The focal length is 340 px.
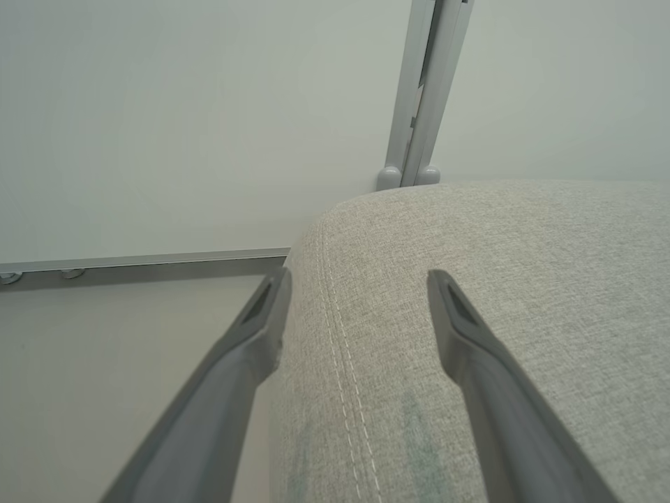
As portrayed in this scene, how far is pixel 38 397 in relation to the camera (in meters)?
0.462

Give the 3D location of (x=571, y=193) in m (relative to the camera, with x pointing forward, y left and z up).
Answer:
(0.269, -0.193, 0.048)

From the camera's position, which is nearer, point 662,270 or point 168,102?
point 662,270

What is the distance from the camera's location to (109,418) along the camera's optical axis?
0.447 meters

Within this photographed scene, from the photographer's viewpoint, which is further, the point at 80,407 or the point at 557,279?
the point at 80,407

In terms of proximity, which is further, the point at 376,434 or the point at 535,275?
the point at 535,275

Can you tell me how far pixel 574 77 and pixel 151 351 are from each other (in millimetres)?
775

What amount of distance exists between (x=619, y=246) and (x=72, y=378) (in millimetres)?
645

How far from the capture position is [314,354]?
0.618ft

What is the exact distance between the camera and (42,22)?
361 mm

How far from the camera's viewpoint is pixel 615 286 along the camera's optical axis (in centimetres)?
17.6

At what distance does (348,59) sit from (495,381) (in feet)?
1.527

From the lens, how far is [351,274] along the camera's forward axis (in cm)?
21.0

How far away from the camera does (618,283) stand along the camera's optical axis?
0.582 ft

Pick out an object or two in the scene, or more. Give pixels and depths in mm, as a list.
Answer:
- plain wall [109,104]: 425 mm

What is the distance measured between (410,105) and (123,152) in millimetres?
407

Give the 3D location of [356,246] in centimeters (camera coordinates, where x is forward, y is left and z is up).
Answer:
(22.8, -1.5, 0.3)

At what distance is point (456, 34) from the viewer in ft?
1.457
